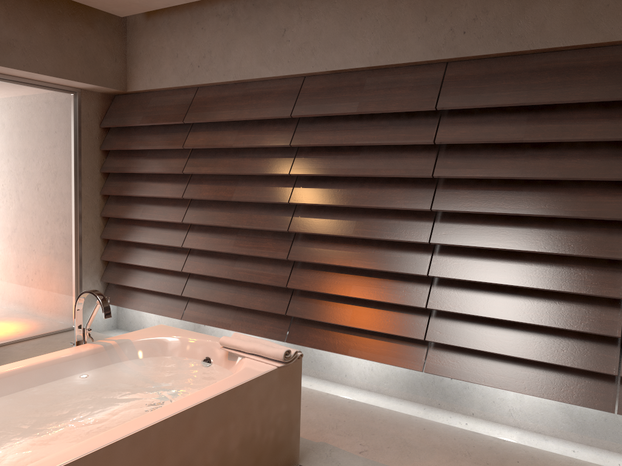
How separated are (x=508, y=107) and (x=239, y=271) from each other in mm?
2083

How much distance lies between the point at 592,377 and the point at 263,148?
2.44 metres

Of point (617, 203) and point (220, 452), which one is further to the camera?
point (617, 203)

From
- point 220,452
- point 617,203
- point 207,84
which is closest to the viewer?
point 220,452

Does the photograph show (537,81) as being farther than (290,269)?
No

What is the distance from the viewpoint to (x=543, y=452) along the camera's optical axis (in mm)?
2620

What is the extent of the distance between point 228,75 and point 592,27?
7.70ft

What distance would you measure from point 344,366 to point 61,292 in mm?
2440

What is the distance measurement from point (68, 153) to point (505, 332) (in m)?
3.56

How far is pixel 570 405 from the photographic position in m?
2.89

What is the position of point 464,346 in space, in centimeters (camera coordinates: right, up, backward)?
(85, -63, -300)

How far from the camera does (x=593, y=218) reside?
2633 mm

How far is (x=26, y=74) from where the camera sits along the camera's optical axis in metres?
3.86

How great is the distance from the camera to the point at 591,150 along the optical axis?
8.80ft

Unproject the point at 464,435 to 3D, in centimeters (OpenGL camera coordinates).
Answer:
(79, -105, -277)

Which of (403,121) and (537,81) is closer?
(537,81)

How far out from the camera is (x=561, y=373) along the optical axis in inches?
111

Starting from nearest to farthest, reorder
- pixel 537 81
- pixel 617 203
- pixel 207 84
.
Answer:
pixel 617 203 → pixel 537 81 → pixel 207 84

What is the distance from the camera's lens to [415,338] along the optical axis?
315 cm

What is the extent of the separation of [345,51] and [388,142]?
68 centimetres

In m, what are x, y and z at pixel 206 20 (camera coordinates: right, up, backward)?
(-0.77, 1.57, -3.98)

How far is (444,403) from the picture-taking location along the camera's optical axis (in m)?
3.27

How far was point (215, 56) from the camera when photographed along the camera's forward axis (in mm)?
3950
